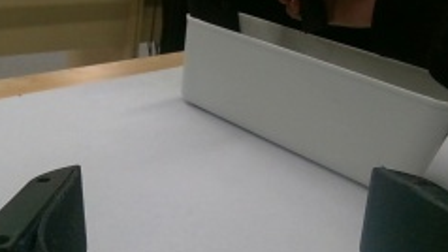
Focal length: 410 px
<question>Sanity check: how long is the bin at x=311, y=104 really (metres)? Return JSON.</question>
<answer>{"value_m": 0.260}</answer>
